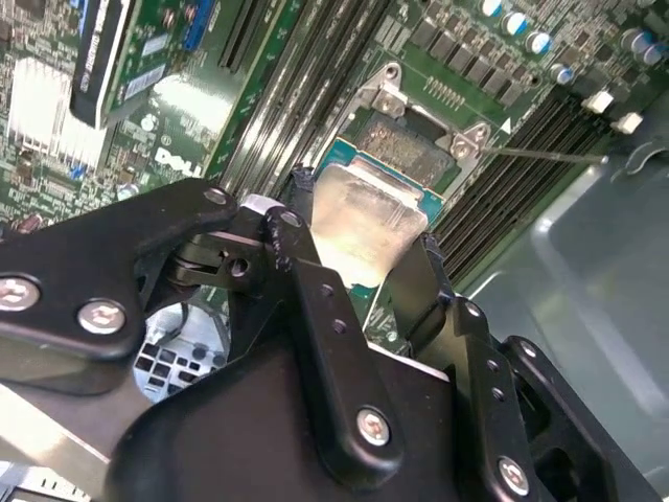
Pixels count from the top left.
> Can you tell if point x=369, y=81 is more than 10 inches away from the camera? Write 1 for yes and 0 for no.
0
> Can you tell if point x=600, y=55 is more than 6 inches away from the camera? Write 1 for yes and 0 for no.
1
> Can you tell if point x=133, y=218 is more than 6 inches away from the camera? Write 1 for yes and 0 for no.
0
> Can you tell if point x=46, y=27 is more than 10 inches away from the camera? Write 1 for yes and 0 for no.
0
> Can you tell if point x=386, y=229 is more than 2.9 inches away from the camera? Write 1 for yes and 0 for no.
1
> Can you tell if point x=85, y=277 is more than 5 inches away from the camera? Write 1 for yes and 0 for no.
0
